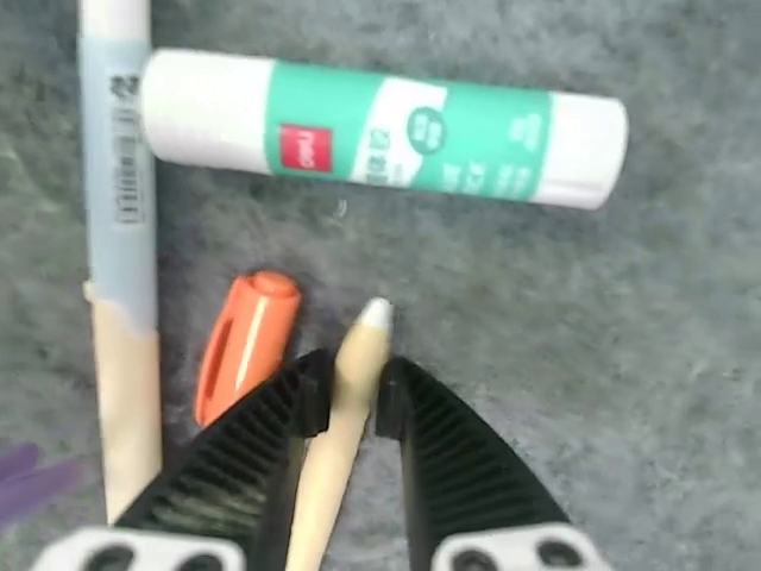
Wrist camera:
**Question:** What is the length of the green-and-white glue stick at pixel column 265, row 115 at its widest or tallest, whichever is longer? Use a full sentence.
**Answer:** At full length, the green-and-white glue stick at pixel column 265, row 115 measures close to 3.2 inches.

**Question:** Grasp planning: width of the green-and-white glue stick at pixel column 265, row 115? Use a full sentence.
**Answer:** The width of the green-and-white glue stick at pixel column 265, row 115 is 0.7 inches.

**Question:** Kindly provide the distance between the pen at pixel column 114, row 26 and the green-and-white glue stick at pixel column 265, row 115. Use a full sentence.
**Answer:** Measured in 3D, the distance from the pen at pixel column 114, row 26 to the green-and-white glue stick at pixel column 265, row 115 is 1.3 inches.

